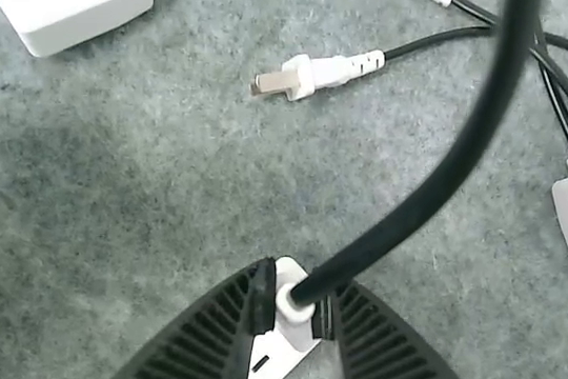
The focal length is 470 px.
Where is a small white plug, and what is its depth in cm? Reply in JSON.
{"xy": [302, 76], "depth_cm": 16.9}
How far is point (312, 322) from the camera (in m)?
0.12
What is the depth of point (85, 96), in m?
0.18
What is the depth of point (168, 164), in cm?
17.7
